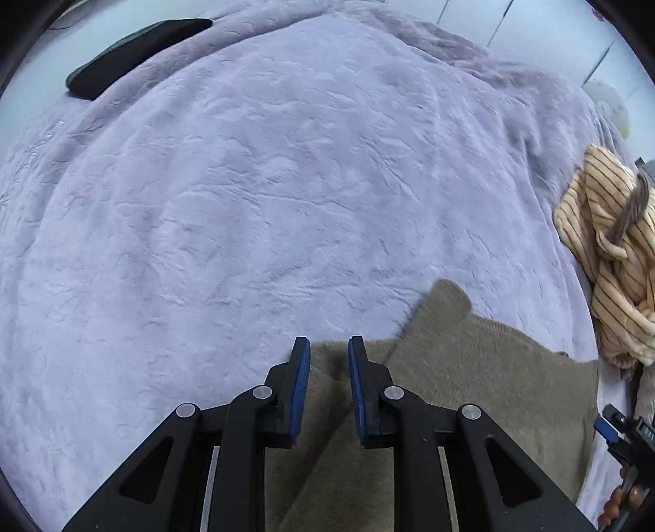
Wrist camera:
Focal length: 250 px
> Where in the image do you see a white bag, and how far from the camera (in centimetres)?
No white bag in view.
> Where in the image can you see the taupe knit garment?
(470, 388)
